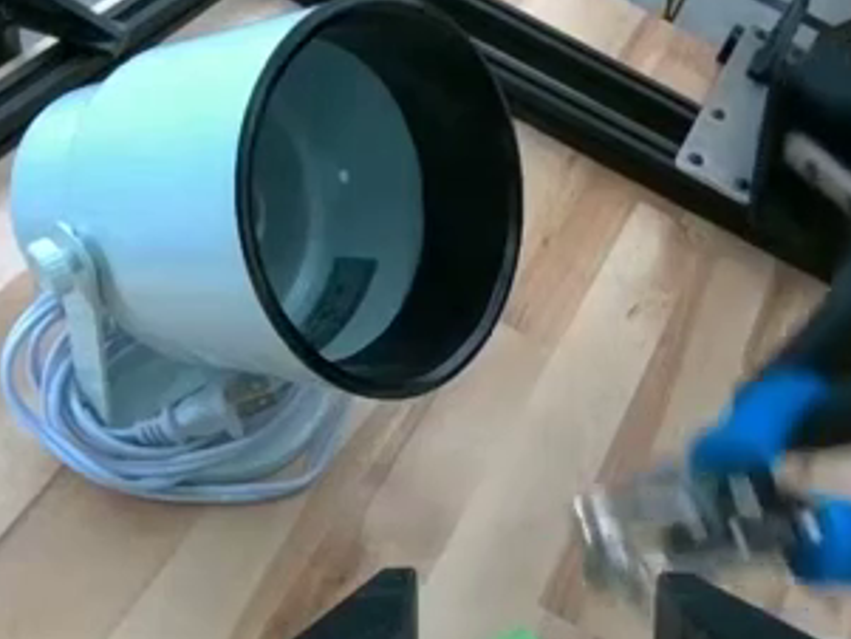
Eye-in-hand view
Trimming one side off the image so that the lamp is cut out, which side goes, the right or left? Answer: left
If this photo were mirrored side-to-side, on which side of centre would the lamp be: left or right? Answer: right
